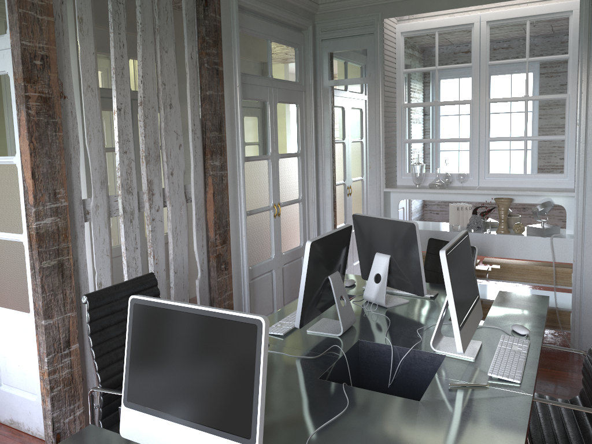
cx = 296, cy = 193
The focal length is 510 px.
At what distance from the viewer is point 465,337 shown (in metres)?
2.07

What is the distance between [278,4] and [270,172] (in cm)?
134

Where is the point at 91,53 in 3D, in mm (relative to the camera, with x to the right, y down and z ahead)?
(-1034, -708, 2590)

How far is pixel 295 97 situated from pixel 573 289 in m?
2.69

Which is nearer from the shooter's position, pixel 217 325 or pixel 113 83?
pixel 217 325

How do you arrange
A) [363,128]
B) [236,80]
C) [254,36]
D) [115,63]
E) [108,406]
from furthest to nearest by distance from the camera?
[363,128] → [254,36] → [236,80] → [115,63] → [108,406]

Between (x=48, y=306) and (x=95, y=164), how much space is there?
73 cm

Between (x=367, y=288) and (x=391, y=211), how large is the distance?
1912mm

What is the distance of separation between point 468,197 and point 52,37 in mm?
3369

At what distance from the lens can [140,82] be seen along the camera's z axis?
2.89m

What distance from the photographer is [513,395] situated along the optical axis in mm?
1830

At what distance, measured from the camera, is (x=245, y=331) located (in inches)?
52.5

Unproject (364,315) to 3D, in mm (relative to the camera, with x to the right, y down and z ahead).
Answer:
(359, 643, 2686)

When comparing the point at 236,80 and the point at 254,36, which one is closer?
the point at 236,80

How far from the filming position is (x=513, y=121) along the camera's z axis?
4288mm

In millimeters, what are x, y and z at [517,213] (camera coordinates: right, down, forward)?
(3251, 297, 7525)

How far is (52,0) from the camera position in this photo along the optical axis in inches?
92.2

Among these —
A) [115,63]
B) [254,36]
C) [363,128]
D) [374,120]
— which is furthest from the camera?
[363,128]

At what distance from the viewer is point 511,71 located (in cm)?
426

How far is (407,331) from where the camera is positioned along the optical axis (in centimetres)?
246

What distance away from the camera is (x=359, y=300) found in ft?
9.63

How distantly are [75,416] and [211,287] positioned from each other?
1.20m
